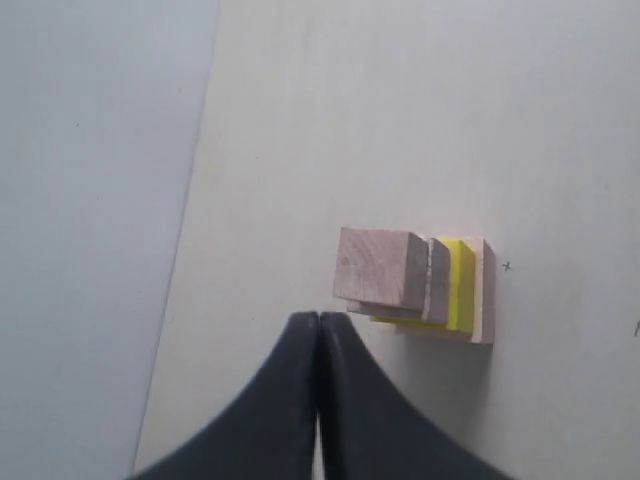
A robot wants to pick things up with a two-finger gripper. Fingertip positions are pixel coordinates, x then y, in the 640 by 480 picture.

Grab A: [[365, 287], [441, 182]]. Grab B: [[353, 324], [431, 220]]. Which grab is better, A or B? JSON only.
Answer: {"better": "B", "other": "finger_hits_object"}

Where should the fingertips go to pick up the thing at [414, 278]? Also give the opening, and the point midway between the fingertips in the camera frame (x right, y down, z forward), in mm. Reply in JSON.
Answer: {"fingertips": [[366, 328], [417, 216]], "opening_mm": 69, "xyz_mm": [41, 30, 275]}

